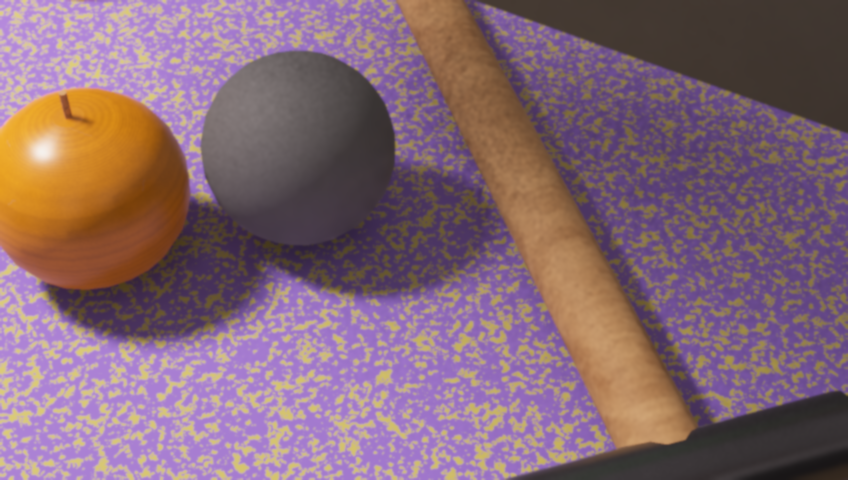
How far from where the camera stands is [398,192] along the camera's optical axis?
513mm

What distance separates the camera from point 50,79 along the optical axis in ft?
1.84

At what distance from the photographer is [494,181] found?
0.49 m

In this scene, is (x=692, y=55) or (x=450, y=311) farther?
(x=692, y=55)

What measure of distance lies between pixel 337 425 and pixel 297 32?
203 millimetres

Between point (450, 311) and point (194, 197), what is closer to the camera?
point (450, 311)

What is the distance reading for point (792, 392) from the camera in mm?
446

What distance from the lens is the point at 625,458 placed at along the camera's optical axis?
1.306 ft

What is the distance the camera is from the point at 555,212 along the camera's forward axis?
18.44 inches

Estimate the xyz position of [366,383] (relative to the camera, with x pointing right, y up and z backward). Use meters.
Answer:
(-0.019, -0.046, -0.451)

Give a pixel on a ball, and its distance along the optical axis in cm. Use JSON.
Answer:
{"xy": [298, 147], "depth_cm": 44.7}

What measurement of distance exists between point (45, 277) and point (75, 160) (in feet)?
0.14

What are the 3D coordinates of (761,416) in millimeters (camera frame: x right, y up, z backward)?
(99, -52, -409)

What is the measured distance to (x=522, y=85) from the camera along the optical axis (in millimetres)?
554

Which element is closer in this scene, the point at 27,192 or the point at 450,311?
the point at 27,192

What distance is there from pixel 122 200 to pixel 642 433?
0.580ft

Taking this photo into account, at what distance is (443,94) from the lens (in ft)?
1.74

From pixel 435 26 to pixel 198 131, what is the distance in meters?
0.10
